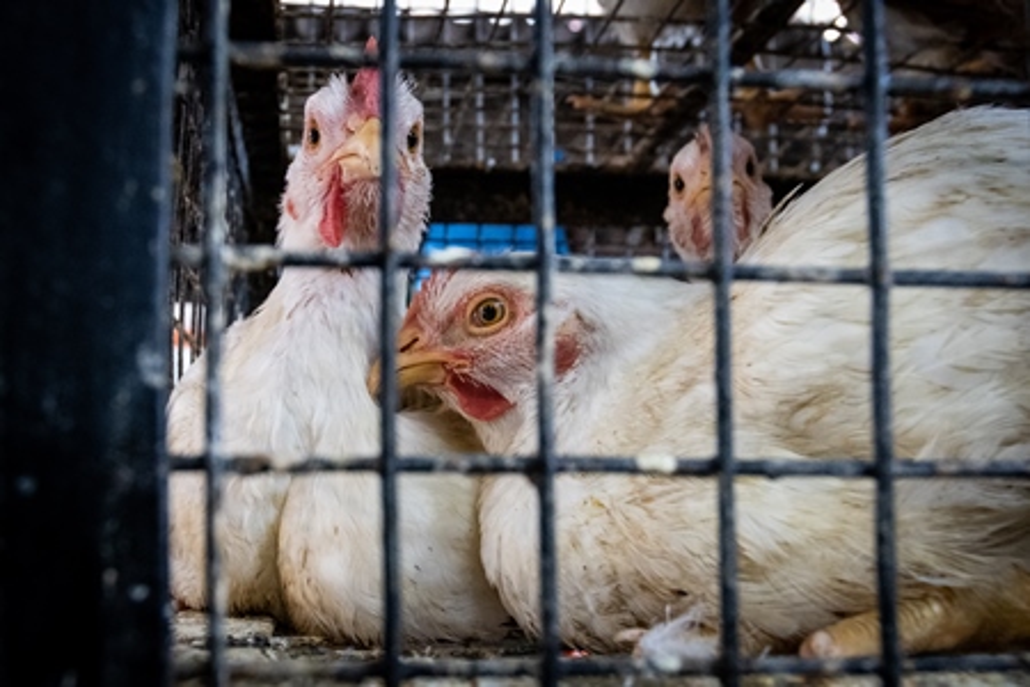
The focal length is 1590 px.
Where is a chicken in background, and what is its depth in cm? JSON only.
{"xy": [333, 413], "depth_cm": 67.1}
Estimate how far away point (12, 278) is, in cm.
42.4
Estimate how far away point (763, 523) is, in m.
0.552
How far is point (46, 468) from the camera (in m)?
0.423
